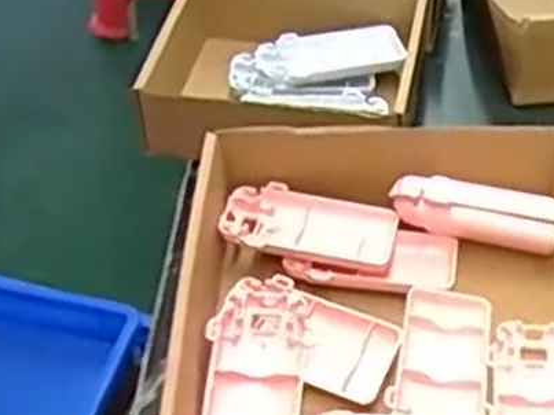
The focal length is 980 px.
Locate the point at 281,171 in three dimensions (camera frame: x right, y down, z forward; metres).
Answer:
(0.003, -0.021, 0.567)

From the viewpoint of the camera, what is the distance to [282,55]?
663mm

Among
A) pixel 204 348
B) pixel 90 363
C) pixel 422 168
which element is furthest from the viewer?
pixel 90 363

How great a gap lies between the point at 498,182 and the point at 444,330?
0.096 m

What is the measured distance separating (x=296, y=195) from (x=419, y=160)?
0.244ft

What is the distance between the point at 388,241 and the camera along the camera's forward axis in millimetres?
550

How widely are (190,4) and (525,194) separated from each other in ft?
0.894

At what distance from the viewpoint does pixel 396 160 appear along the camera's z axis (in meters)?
0.552

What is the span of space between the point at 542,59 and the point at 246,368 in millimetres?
278

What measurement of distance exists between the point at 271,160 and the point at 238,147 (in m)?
0.020

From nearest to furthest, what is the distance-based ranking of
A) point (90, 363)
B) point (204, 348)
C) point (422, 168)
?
point (204, 348), point (422, 168), point (90, 363)

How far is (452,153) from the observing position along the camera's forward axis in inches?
21.35

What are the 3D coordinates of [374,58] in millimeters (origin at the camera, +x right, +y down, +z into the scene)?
(65, -100, 651)

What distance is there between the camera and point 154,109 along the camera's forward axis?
0.609m

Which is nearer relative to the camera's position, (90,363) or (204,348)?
(204,348)

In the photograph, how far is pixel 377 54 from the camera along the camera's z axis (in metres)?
0.652

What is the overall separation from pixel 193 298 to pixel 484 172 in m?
0.182

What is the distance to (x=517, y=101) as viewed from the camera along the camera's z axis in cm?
63.6

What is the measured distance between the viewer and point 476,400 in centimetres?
48.5

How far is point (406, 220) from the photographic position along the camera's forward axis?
21.86 inches

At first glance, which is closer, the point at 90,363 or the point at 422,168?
the point at 422,168

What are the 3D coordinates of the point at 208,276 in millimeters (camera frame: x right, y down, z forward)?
(-33, 35, 509)
